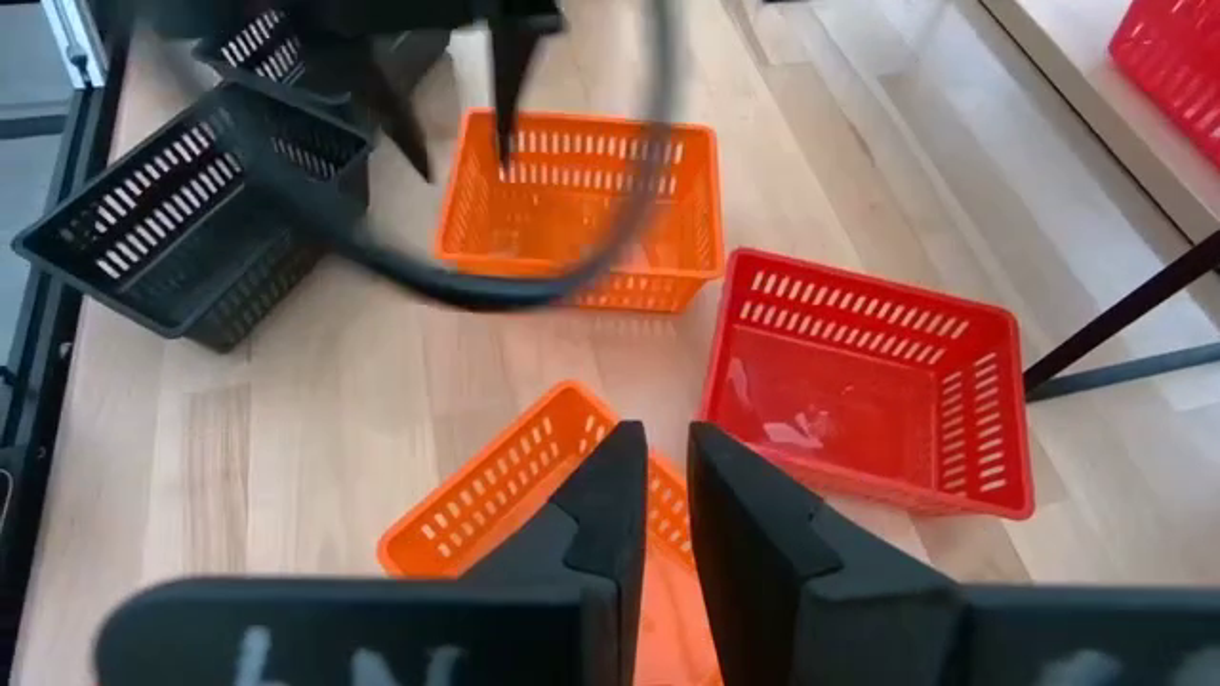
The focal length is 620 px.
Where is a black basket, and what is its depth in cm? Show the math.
Position in the image: (172, 241)
Edges: (141, 145), (289, 288)
Apparent span = √((289 − 141)² + (288 − 145)²) = 206 px
Physical span ≈ 11.7 cm
Distance from the camera = focal length × physical span ÷ apparent span = 620 × 11.7 ÷ 206 = 35.2 cm
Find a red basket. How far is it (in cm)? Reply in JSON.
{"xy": [862, 383], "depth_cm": 35.8}
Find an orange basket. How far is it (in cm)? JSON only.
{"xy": [527, 216], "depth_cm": 40.4}
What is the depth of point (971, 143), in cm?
46.8
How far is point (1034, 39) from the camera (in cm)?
30.0
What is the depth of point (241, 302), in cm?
32.6
